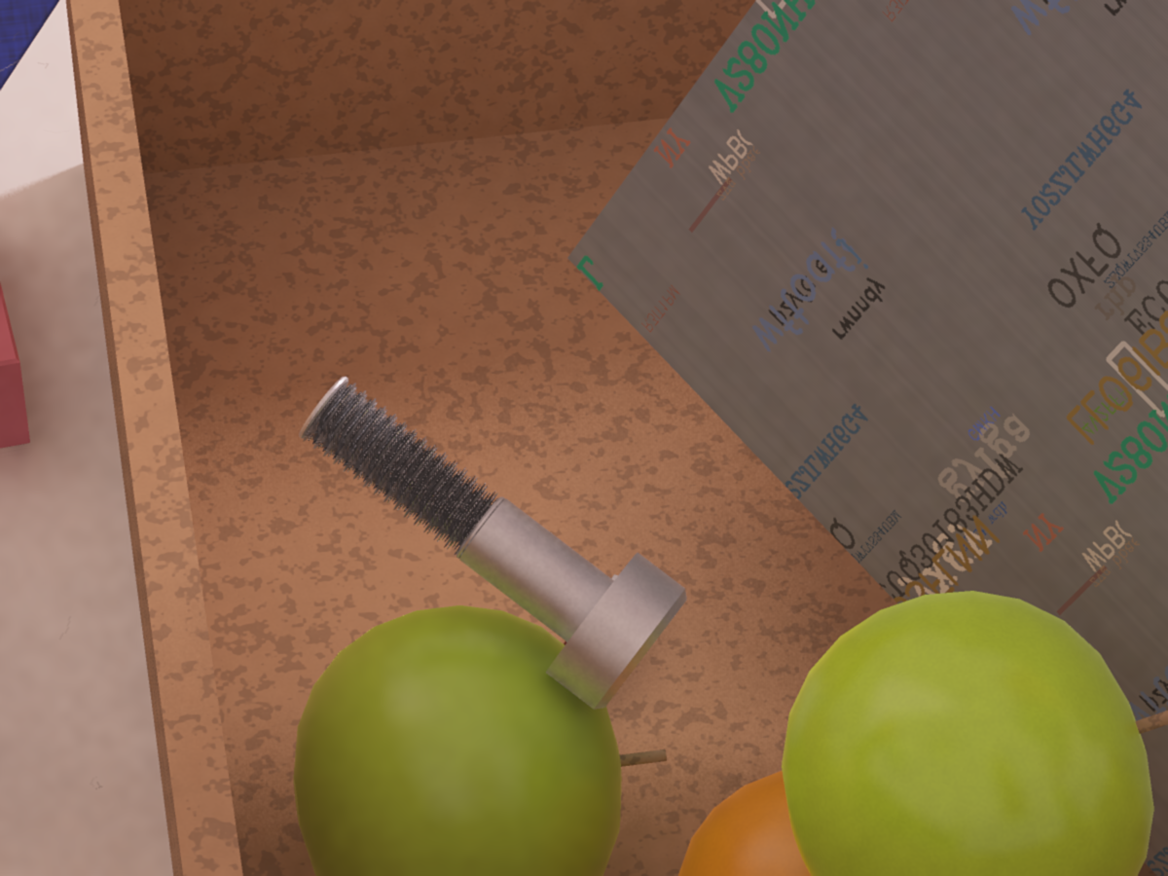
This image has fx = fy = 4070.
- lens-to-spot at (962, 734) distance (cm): 73
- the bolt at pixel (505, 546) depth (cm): 81
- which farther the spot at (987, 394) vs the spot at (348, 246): spot at (348, 246)
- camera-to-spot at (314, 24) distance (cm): 101
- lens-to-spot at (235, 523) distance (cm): 94
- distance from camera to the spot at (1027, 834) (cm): 73
